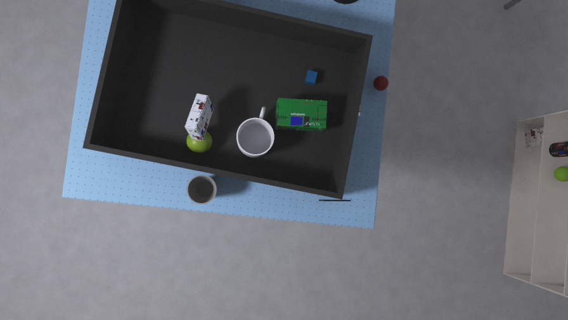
Distance between the cup @ x=201, y=189 and the surface at x=354, y=301 please -> 4.1 feet
Distance between the box @ x=301, y=114 and the block @ x=310, y=77 please -> 0.4 feet
Distance between the surface at x=186, y=213 and the surface at x=64, y=128 please -> 2.2 feet
Distance between the surface at x=397, y=119 and the surface at x=194, y=109 please -> 4.5 feet
Distance between the surface at x=99, y=141 and the surface at x=485, y=54 please -> 6.3 feet
From where this photo was taken, how far away is the surface at x=186, y=213? -> 6.4 feet
